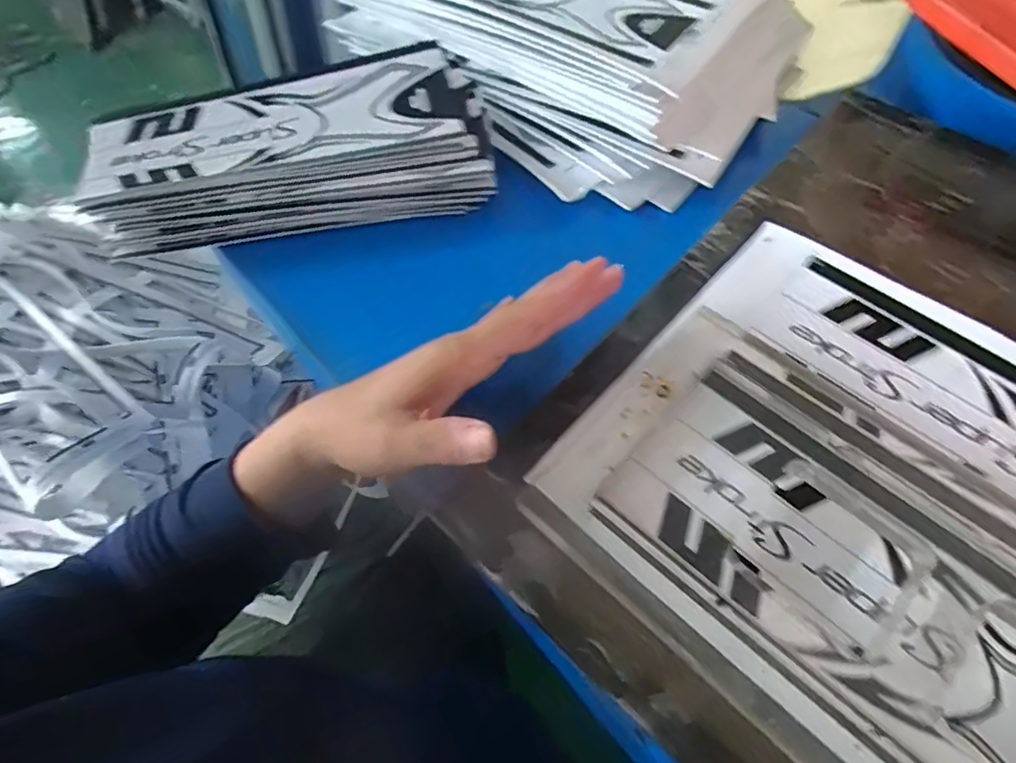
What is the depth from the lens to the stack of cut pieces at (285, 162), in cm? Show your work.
Opposite edges: (76, 207), (484, 109)
True size across the line of sight ≈ 30.7 cm
Apparent size = √((484 − 76)² + (207 − 109)²) = 420 px
Focal length ≈ 560 px
Distance = focal length × true size ÷ apparent size = 560 × 30.7 ÷ 420 = 40.9 cm
